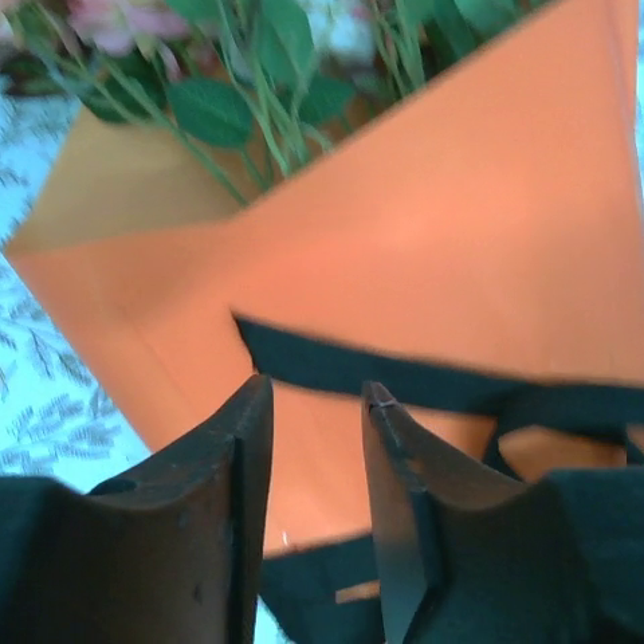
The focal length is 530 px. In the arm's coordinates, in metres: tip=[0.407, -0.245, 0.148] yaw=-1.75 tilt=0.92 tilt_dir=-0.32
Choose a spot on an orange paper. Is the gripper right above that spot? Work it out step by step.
Orange paper: pixel (470, 235)
Going straight down, the gripper lands at: (286, 374)
Offset right in the image ≈ 0.083 m
Offset up in the image ≈ 0.063 m
Image right, in the arm's axes = (cos(yaw), sin(yaw)) = (cos(-1.75), sin(-1.75)) = (-0.178, -0.984)
Image up, in the arm's axes = (-sin(yaw), cos(yaw)) = (0.984, -0.178)
Move = offset right * image right + offset up * image up = 0.083 * (-0.178, -0.984) + 0.063 * (0.984, -0.178) = (0.047, -0.093) m
New position = tip + move = (0.407, -0.245) + (0.047, -0.093) = (0.454, -0.338) m
Length of the move = sqrt(0.047^2 + (-0.093)^2) = 0.104 m
Lined up (within 0.02 m)? 0.104 >= 0.02, so no
